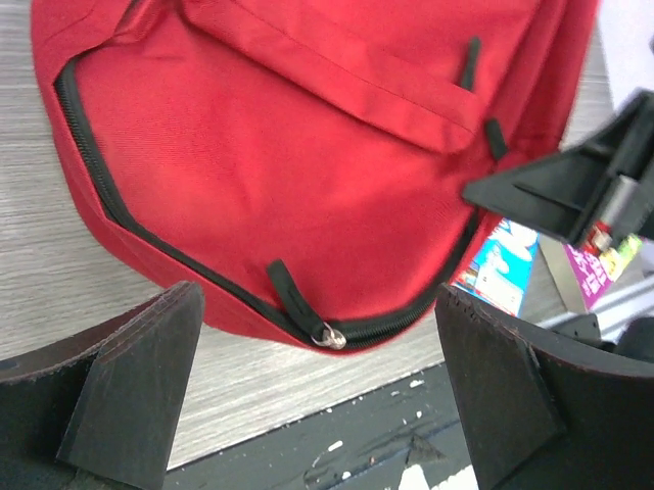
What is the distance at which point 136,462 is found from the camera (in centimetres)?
9.7

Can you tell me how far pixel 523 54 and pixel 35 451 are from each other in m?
0.35

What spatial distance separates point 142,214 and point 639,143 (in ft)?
0.97

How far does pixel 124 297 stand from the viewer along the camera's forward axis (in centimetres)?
26.3

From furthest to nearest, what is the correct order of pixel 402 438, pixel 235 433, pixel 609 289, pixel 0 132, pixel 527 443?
pixel 609 289 → pixel 402 438 → pixel 235 433 → pixel 0 132 → pixel 527 443

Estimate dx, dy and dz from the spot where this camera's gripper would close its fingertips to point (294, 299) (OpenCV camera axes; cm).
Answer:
(-1.6, 1.2, 8.5)

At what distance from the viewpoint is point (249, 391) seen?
0.30 m

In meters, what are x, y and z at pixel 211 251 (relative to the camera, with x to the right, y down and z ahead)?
(-0.073, 0.003, 0.251)

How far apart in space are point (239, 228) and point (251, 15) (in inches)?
5.76

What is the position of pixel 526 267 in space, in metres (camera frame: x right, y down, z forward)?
(0.208, 0.022, 0.419)

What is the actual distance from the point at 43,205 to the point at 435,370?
340 mm

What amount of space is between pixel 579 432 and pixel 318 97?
271 millimetres

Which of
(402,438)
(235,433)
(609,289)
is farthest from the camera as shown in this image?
(609,289)

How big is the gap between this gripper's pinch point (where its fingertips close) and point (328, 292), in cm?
10.4

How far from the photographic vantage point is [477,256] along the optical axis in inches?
15.10

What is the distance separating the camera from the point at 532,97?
0.29 meters

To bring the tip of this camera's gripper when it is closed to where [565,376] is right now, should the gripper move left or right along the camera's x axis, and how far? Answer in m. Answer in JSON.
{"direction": "right", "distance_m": 0.047}

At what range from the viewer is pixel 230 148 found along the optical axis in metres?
0.27

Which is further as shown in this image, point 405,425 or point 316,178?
point 405,425

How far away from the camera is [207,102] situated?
0.890 feet

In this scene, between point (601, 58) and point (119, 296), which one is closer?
point (119, 296)

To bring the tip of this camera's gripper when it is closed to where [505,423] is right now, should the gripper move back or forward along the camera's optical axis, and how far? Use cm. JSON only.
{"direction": "back", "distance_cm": 5.4}

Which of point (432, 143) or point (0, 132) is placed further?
point (432, 143)

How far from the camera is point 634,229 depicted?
0.23 metres

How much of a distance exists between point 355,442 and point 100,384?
0.958 ft

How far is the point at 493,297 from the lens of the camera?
38.8 centimetres

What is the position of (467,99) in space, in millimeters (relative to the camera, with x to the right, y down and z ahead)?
(101, -107, 290)
